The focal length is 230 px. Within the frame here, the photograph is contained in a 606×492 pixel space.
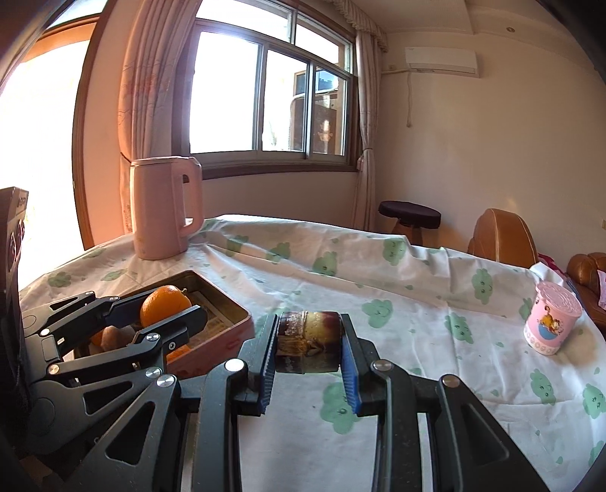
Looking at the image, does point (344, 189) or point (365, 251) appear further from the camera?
point (344, 189)

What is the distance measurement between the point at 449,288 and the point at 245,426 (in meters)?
0.34

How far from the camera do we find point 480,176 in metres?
1.67

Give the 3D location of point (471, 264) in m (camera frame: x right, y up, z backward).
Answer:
(0.295, -0.006, -0.337)

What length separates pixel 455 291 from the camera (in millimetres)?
320

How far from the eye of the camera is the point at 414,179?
2.14 metres

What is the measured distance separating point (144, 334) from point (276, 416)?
13.3 centimetres

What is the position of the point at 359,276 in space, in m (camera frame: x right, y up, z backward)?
(0.089, -0.026, -0.378)

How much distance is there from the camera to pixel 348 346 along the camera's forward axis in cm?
9.0

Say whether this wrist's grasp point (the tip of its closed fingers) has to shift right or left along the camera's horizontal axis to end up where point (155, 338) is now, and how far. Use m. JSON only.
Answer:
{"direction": "left", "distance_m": 0.078}

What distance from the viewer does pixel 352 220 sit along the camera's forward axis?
7.872 ft

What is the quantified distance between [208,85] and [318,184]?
119.3cm

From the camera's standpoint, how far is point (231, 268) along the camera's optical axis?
1.291 ft

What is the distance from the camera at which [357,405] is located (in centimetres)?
6.4

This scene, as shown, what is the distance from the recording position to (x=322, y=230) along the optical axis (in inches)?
17.27

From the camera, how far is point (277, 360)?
97 millimetres

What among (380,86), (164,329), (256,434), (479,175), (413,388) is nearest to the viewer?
(413,388)

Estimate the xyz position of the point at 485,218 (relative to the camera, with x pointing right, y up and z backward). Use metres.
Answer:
(1.242, 0.292, -1.234)

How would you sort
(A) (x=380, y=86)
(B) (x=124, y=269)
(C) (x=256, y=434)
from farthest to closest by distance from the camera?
1. (A) (x=380, y=86)
2. (B) (x=124, y=269)
3. (C) (x=256, y=434)

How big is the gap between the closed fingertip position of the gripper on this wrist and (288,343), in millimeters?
33

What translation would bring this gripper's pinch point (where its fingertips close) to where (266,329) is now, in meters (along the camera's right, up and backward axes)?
(-0.019, 0.005, 0.029)

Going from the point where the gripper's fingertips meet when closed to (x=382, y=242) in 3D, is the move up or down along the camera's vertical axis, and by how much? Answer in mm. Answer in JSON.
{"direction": "up", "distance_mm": 70}

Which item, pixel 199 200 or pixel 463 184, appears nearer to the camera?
pixel 199 200

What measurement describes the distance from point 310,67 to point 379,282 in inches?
77.66

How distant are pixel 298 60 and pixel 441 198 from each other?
1.87 meters

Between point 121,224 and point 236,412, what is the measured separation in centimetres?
118.8

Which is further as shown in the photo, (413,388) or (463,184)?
(463,184)
